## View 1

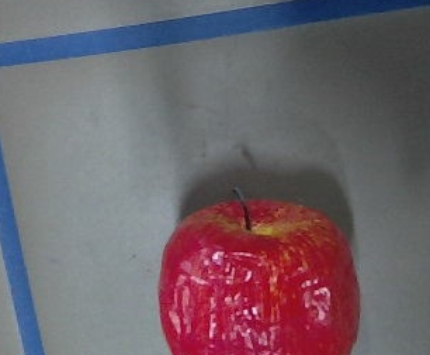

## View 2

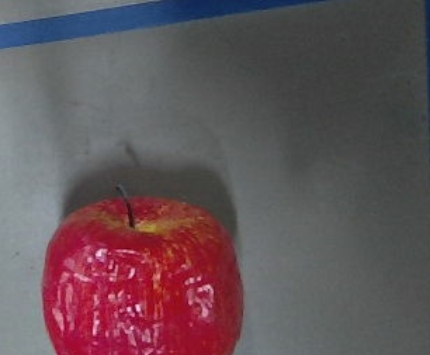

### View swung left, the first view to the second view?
No.

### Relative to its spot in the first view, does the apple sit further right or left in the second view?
Left.

